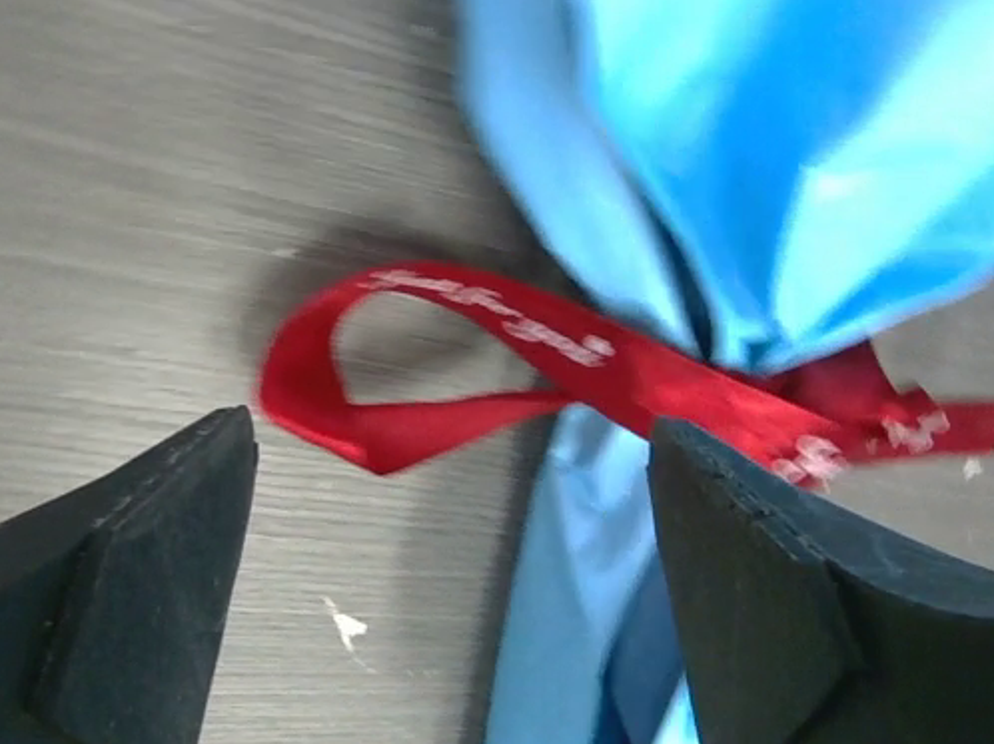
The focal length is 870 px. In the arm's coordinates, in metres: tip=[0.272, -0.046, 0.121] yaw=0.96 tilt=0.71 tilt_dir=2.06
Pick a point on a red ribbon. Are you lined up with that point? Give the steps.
Red ribbon: at (813, 419)
Going straight down, the gripper lands at: (322, 305)
Offset right in the picture ≈ 0.124 m
Offset up in the picture ≈ -0.031 m
Picture right, in the arm's axes = (cos(yaw), sin(yaw)) = (cos(0.96), sin(0.96)) = (0.574, 0.819)
Picture up, in the arm's axes = (-sin(yaw), cos(yaw)) = (-0.819, 0.574)
Move = offset right × picture right + offset up × picture up = 0.124 × (0.574, 0.819) + (-0.031) × (-0.819, 0.574) = (0.097, 0.084) m
Goal = tip + move = (0.272, -0.046) + (0.097, 0.084) = (0.369, 0.038) m
Distance to move = √(0.097² + 0.084²) = 0.128 m
Lined up (within 0.02 m)? 0.128 ≥ 0.02, so no
